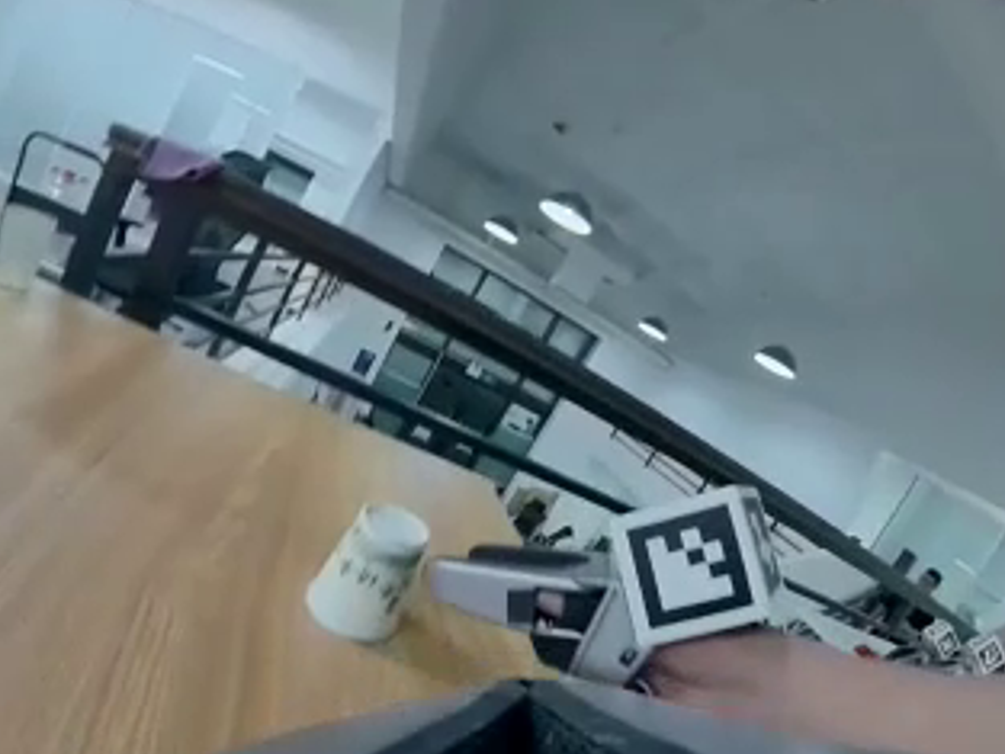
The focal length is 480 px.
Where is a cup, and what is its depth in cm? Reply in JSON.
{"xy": [367, 572], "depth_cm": 33.3}
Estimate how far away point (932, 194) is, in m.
2.613
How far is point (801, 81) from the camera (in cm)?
251.1
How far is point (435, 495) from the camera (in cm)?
70.1
